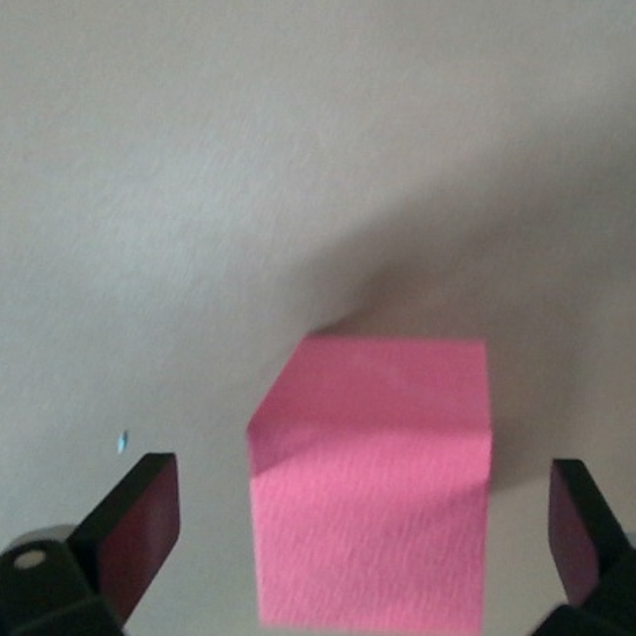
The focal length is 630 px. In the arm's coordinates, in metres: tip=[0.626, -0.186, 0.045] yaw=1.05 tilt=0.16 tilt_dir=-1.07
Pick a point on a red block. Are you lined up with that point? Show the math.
Red block: pixel (369, 498)
Spot straight below the gripper: (364, 490)
Error right in the picture ≈ 0.002 m
Error up in the picture ≈ 0.004 m
Picture right, in the arm's axes = (cos(yaw), sin(yaw)) = (cos(1.05), sin(1.05)) = (0.498, 0.867)
Picture up, in the arm's axes = (-sin(yaw), cos(yaw)) = (-0.867, 0.498)
Move = error right * picture right + error up * picture up = 0.002 * (0.498, 0.867) + 0.004 * (-0.867, 0.498) = (-0.002, 0.004) m
Goal = tip + move = (0.626, -0.186) + (-0.002, 0.004) = (0.624, -0.182) m
Length of the move = sqrt((-0.002)^2 + 0.004^2) = 0.004 m
Lined up (within 0.02 m)? 0.004 < 0.02, so yes
